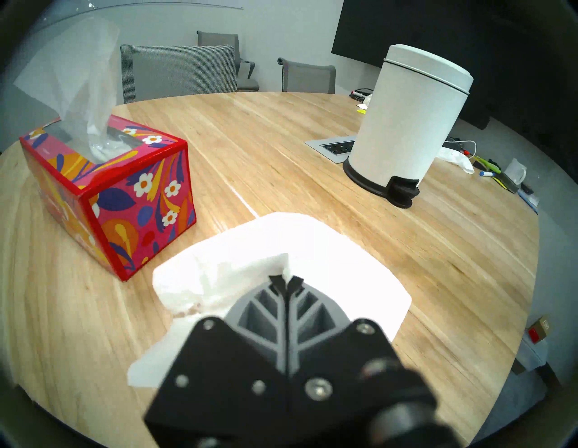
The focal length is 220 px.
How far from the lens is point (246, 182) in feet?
1.292

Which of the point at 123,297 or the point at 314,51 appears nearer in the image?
the point at 123,297

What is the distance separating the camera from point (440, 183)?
569 millimetres

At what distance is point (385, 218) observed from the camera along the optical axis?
39.5cm

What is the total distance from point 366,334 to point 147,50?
3.330 ft

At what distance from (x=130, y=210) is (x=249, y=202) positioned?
0.187m

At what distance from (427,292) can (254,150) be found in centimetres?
42.8

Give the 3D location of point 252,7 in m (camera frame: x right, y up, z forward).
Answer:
(-0.360, 2.159, 1.835)

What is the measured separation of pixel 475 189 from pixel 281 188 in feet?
2.096

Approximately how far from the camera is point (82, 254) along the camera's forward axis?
0.228 m

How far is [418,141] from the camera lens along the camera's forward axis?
37.0cm

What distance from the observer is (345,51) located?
1.224 meters

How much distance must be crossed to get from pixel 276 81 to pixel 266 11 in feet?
2.254

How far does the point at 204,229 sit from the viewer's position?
0.970ft

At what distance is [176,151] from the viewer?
0.215 meters

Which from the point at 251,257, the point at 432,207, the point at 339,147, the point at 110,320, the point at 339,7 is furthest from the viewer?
the point at 339,7

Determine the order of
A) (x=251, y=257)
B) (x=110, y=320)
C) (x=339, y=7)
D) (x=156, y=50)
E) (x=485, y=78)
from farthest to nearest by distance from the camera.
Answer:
(x=339, y=7) > (x=485, y=78) > (x=156, y=50) > (x=110, y=320) > (x=251, y=257)

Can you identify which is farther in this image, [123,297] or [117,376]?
[123,297]

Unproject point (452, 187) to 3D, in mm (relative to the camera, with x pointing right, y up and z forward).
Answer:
(463, 97, 569)

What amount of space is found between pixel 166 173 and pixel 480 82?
1262 mm

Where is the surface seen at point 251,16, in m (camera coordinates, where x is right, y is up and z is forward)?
(-0.363, 2.080, 1.878)

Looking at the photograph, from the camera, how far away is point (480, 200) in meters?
0.555

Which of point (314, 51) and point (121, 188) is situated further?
point (314, 51)
